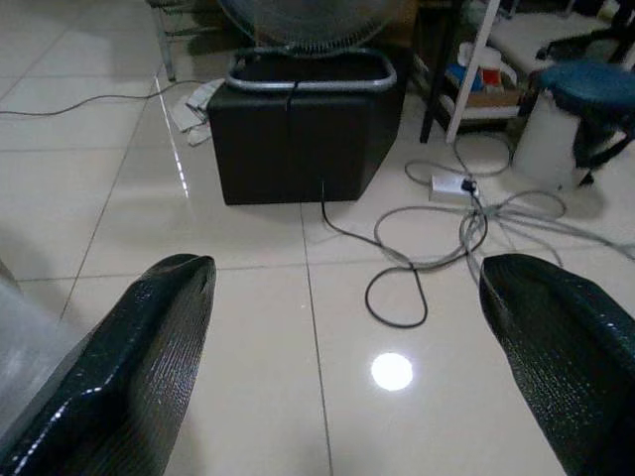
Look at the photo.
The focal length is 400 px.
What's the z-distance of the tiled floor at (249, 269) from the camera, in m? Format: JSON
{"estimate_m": 0.94}

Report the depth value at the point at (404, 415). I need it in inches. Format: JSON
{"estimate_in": 29}

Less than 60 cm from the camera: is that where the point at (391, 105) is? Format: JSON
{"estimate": false}

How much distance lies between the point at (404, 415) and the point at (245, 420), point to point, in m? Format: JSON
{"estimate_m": 0.29}

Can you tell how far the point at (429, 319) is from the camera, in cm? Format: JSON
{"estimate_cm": 86}

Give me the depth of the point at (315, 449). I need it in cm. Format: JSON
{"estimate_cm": 69}

